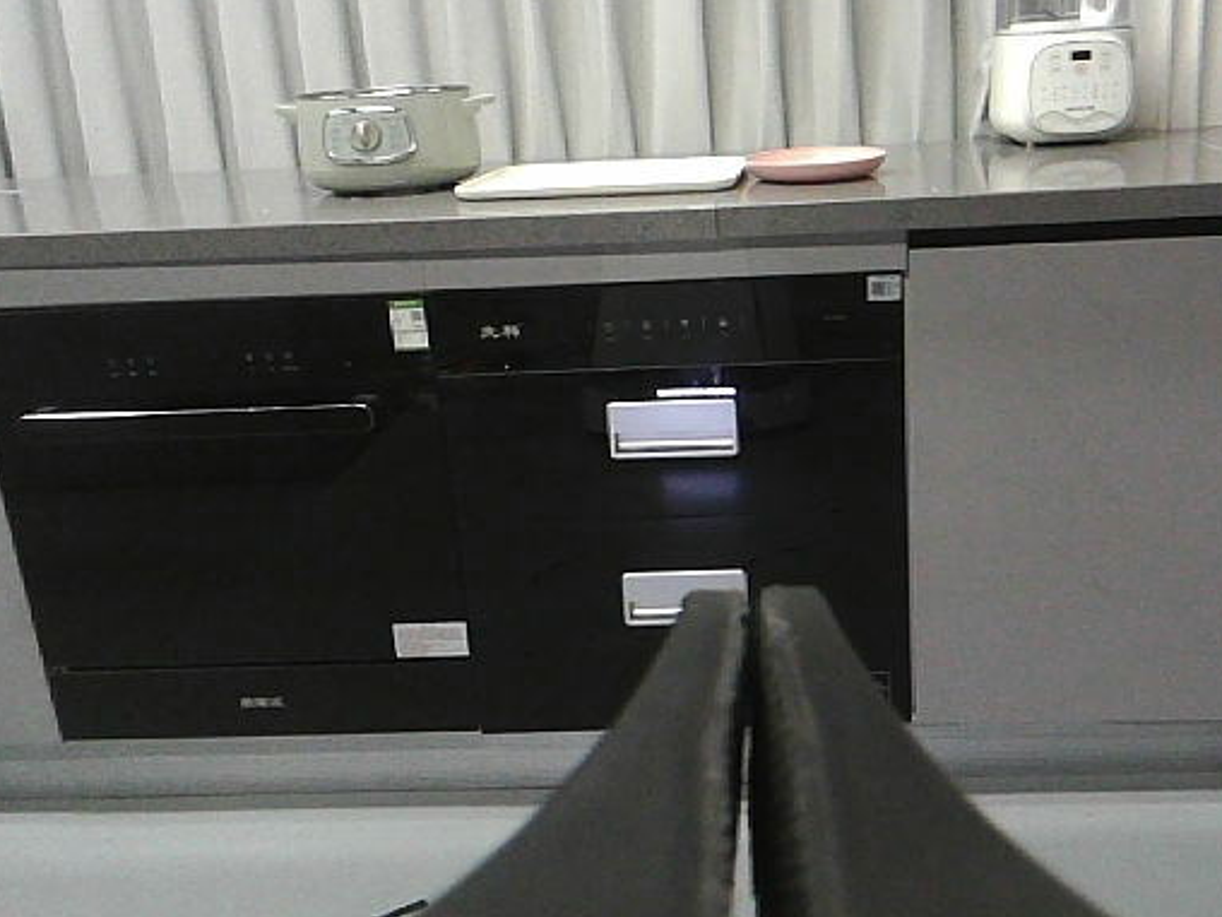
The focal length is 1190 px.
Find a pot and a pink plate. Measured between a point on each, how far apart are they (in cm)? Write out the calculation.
Pot: pixel (362, 138), depth ≈ 159.5 cm
Pink plate: pixel (785, 164), depth ≈ 160.3 cm
Gap across the image ≈ 56.6 cm
Depth gap = 160.3 − 159.5 = 0.8 cm
Distance = √(gap across the image² + depth gap²) = √(56.6² + 0.8²) = 56.6 cm
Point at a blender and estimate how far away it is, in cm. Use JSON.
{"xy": [1062, 54], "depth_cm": 175.3}
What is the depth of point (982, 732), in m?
1.64
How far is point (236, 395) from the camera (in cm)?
148.3
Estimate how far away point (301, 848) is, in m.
1.61
